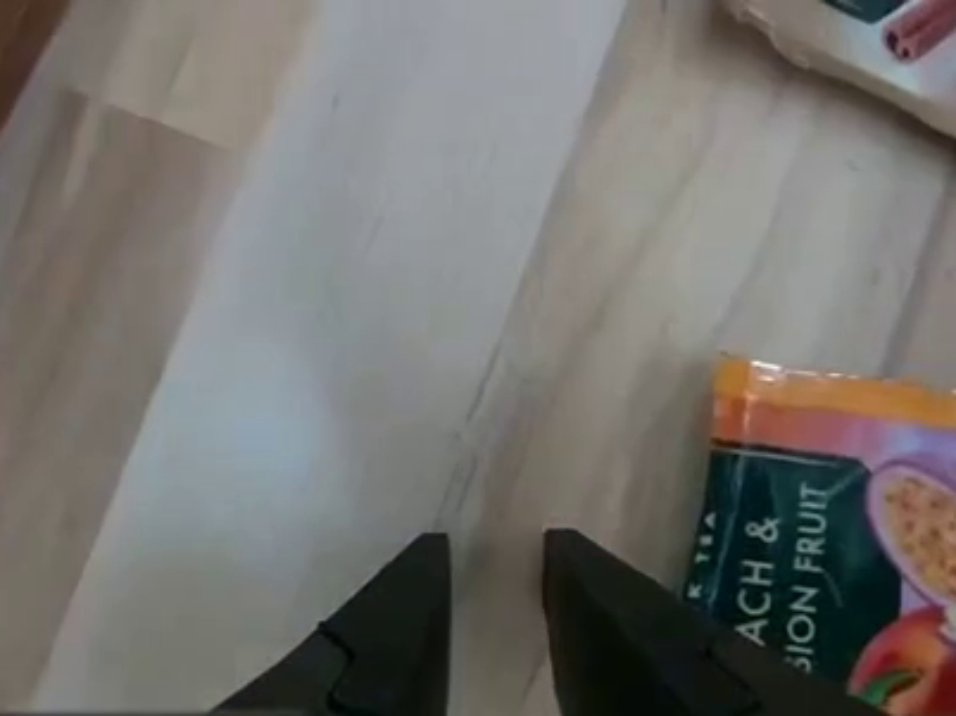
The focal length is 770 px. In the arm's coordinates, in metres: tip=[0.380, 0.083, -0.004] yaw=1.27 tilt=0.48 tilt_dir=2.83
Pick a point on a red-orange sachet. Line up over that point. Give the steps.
Red-orange sachet: pixel (926, 560)
Spot straight below the gripper: (504, 569)
Gap right in the picture ≈ 0.059 m
Gap up in the picture ≈ 0.002 m
Picture right, in the arm's axes = (cos(yaw), sin(yaw)) = (cos(1.27), sin(1.27)) = (0.296, 0.955)
Picture up, in the arm's axes = (-sin(yaw), cos(yaw)) = (-0.955, 0.296)
Move = gap right × picture right + gap up × picture up = 0.059 × (0.296, 0.955) + 0.002 × (-0.955, 0.296) = (0.016, 0.057) m
New position = tip + move = (0.380, 0.083) + (0.016, 0.057) = (0.396, 0.140) m
Distance to move = √(0.016² + 0.057²) = 0.059 m
Already lined up (within 0.02 m)? 0.059 ≥ 0.02, so no
